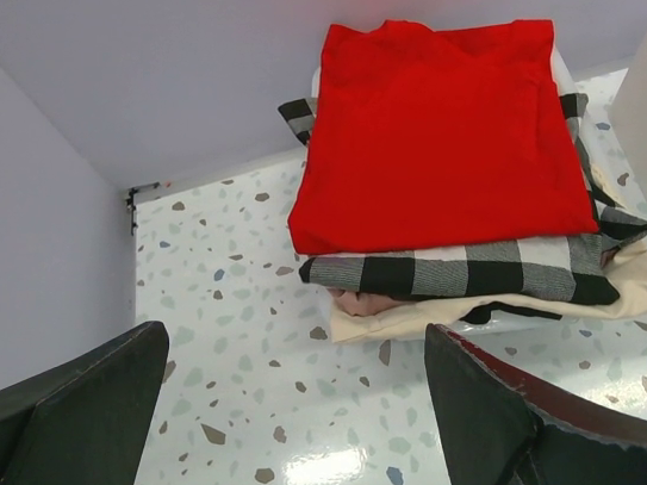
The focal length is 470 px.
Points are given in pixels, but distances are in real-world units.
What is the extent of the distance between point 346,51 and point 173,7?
0.184 meters

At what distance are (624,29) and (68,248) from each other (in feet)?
2.381

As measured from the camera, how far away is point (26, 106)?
0.510 metres

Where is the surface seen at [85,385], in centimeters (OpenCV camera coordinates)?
(-4.9, 2.9, 9.3)

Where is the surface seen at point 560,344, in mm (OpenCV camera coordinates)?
(230, 99, 446)

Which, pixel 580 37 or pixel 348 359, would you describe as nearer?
pixel 348 359

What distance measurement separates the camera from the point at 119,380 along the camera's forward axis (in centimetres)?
11.0

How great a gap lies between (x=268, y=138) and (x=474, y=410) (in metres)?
0.572

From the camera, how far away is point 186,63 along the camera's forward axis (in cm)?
52.3

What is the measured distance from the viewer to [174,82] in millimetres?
541

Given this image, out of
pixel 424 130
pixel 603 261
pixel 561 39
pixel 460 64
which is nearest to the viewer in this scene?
pixel 603 261

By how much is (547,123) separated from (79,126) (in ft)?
1.719

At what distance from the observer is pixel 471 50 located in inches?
20.39

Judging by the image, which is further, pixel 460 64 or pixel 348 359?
pixel 460 64

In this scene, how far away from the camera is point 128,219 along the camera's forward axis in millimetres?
654

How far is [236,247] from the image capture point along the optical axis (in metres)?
0.571

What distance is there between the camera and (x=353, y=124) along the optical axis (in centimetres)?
49.0
